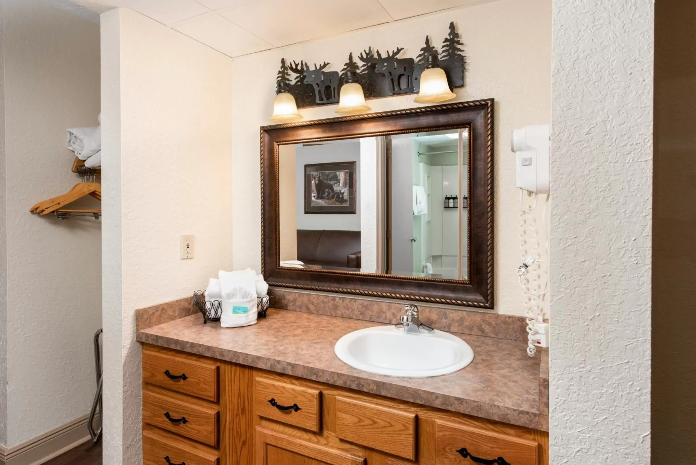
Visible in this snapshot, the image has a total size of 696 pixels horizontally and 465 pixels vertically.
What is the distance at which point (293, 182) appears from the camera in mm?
2045

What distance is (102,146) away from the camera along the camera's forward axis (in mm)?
1699

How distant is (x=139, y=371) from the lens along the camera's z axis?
174 centimetres

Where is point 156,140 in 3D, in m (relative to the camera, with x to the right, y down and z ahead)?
(-0.82, -0.40, 1.78)

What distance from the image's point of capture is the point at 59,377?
222 cm

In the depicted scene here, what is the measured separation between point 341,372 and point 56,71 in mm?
2211

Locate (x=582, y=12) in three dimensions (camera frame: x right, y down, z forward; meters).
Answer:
(0.43, -0.41, 0.76)

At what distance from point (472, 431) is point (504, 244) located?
0.75 meters

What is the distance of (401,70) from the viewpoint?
173 centimetres

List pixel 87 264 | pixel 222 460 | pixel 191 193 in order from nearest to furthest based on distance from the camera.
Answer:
1. pixel 222 460
2. pixel 191 193
3. pixel 87 264

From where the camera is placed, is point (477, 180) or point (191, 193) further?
point (191, 193)

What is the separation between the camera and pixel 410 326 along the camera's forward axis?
1.61 meters

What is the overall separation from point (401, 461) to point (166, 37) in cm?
189

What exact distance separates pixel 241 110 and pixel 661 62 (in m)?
1.77

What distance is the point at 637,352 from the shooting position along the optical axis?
74 centimetres

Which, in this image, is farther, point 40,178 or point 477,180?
point 40,178

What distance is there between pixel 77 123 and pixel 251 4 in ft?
4.44

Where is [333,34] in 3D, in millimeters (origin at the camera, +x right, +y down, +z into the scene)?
(-67, -896, 1872)

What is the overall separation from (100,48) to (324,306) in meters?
1.62

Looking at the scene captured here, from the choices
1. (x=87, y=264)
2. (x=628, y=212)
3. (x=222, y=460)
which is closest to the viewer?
(x=628, y=212)

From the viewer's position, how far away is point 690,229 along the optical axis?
98cm

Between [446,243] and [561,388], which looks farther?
[446,243]

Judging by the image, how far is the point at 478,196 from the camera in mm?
1616
